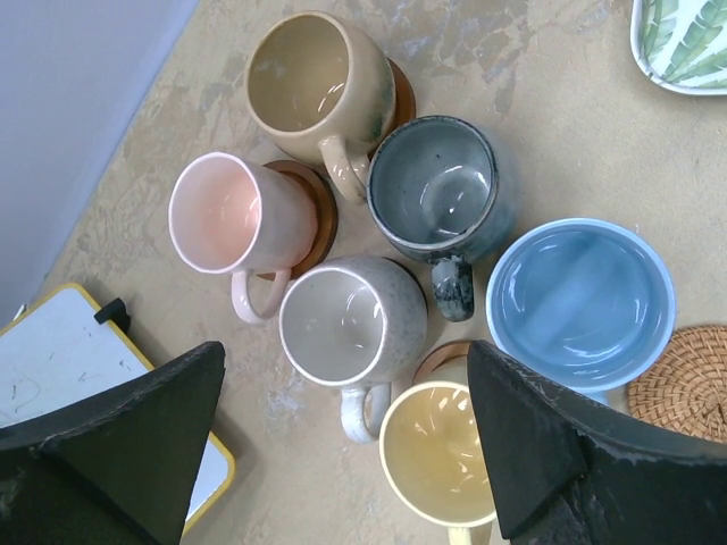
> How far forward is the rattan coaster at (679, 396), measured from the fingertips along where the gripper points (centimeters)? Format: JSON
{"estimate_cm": 4.9}
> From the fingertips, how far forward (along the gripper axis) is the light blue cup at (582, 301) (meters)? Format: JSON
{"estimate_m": 0.104}
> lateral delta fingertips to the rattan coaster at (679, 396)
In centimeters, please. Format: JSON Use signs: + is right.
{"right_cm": 20.8}
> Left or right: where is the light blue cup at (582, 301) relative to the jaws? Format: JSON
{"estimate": "right"}
